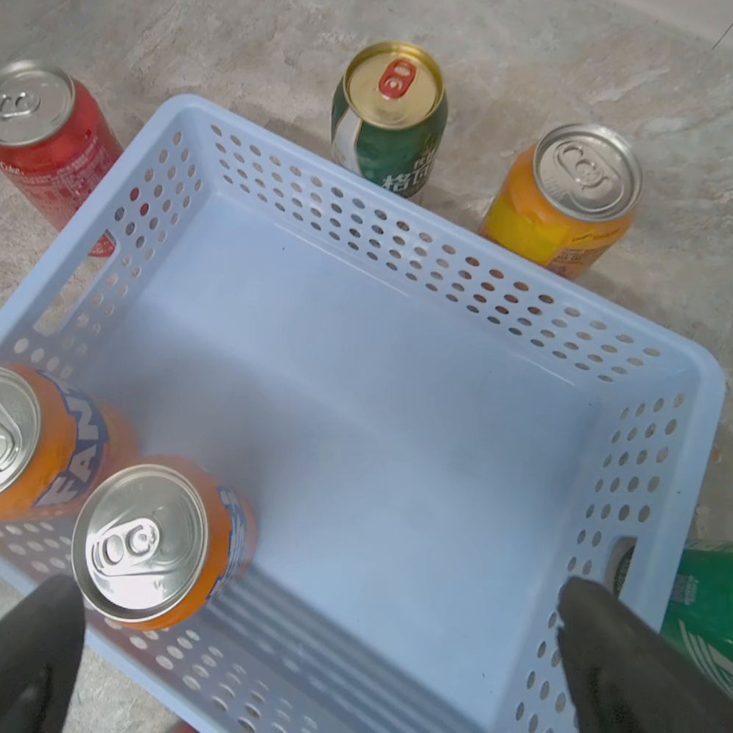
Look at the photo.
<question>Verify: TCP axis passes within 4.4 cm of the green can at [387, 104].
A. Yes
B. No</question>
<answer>B.</answer>
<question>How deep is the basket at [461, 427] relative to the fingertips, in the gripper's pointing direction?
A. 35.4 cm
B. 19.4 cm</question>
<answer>B.</answer>
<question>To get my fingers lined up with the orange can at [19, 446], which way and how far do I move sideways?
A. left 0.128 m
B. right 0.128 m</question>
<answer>A.</answer>
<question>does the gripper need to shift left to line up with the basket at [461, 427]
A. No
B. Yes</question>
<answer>A.</answer>
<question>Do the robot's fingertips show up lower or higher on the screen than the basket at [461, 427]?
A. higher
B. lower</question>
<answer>B.</answer>
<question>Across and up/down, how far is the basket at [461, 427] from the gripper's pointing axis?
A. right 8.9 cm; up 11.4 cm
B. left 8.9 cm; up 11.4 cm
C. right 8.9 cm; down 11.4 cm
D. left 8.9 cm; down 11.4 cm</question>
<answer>C.</answer>
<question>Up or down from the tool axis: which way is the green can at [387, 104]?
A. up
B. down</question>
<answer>A.</answer>
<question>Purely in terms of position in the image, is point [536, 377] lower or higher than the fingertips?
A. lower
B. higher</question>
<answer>B.</answer>
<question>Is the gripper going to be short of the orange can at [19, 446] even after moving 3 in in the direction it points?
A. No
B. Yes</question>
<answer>B.</answer>
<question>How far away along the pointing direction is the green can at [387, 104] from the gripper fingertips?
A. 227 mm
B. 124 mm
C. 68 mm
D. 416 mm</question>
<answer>A.</answer>
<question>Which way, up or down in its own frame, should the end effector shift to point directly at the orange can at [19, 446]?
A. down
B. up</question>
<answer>A.</answer>
